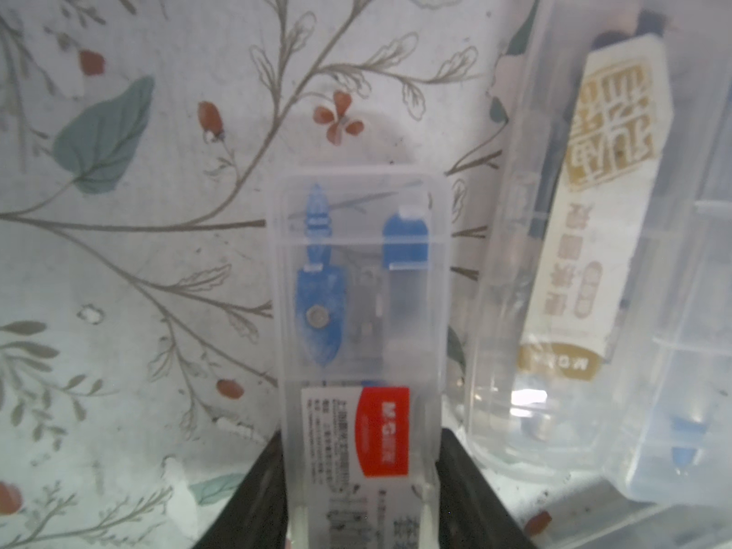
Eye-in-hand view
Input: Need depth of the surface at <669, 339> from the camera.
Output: 3.2 in
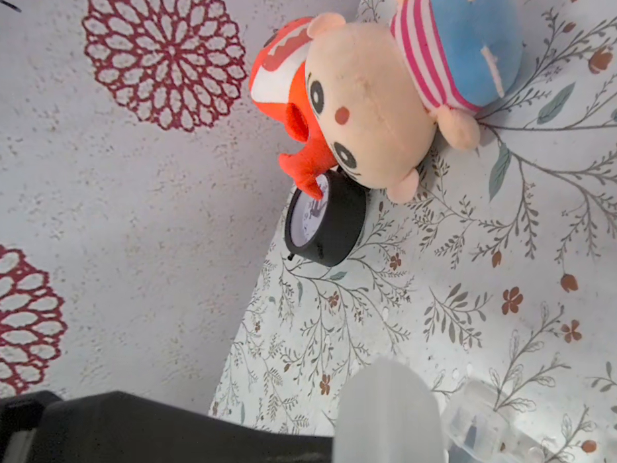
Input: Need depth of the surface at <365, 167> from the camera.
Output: 13.8 in
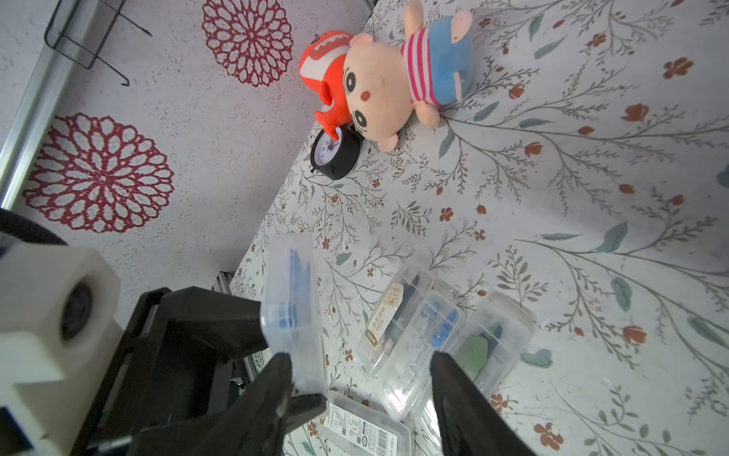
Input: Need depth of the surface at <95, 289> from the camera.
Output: 3.1 in
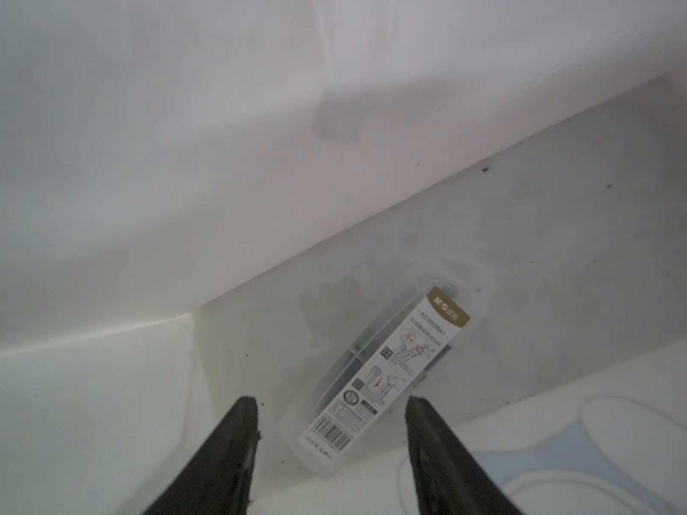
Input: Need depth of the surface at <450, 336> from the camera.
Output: 6.0 in
